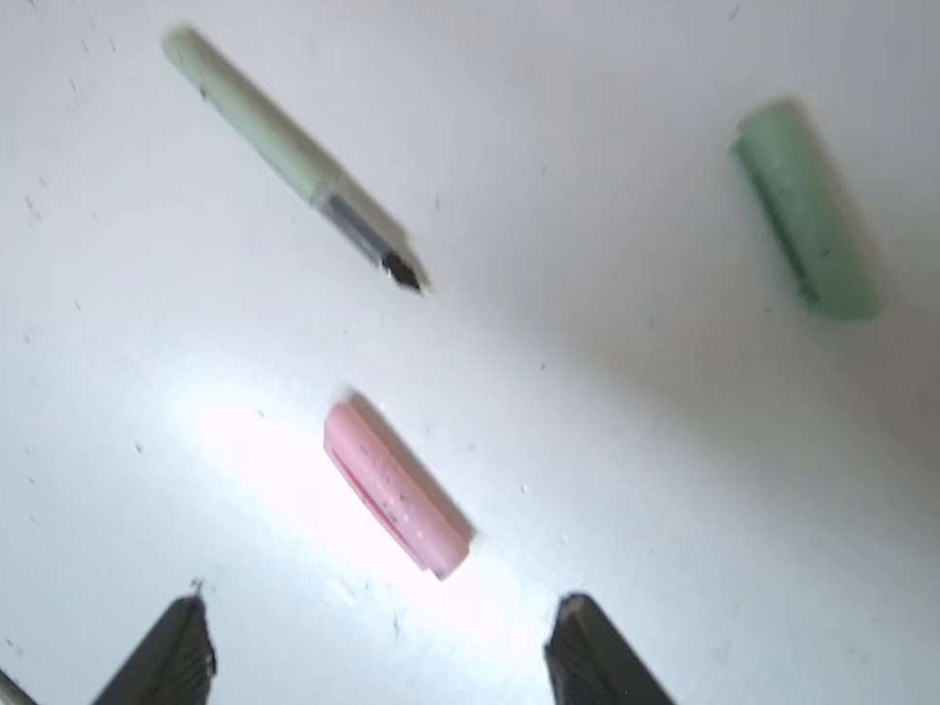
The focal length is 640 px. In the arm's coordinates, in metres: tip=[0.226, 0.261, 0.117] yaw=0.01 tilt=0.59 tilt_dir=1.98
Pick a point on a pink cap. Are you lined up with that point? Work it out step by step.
Pink cap: at (392, 492)
Where the gripper would land: (463, 466)
Error right in the image ≈ -0.020 m
Error up in the image ≈ -0.007 m
Image right, in the arm's axes = (cos(yaw), sin(yaw)) = (cos(0.01), sin(0.01)) = (1.000, 0.010)
Image up, in the arm's axes = (-sin(yaw), cos(yaw)) = (-0.010, 1.000)
Move = error right × image right + error up × image up = -0.020 × (1.000, 0.010) + (-0.007) × (-0.010, 1.000) = (-0.020, -0.007) m
Target = tip + move = (0.226, 0.261) + (-0.020, -0.007) = (0.206, 0.254) m
Distance to move = √((-0.020)² + (-0.007)²) = 0.021 m
Lined up (within 0.02 m)? 0.021 ≥ 0.02, so no
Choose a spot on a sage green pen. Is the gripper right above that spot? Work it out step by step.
Sage green pen: at (303, 166)
Where the gripper would land: (463, 466)
Error right in the image ≈ -0.050 m
Error up in the image ≈ 0.090 m
Image right, in the arm's axes = (cos(yaw), sin(yaw)) = (cos(0.01), sin(0.01)) = (1.000, 0.010)
Image up, in the arm's axes = (-sin(yaw), cos(yaw)) = (-0.010, 1.000)
Move = error right × image right + error up × image up = -0.050 × (1.000, 0.010) + 0.090 × (-0.010, 1.000) = (-0.051, 0.089) m
Target = tip + move = (0.226, 0.261) + (-0.051, 0.089) = (0.175, 0.350) m
Distance to move = √((-0.051)² + 0.089²) = 0.103 m
Lined up (within 0.02 m)? 0.103 ≥ 0.02, so no
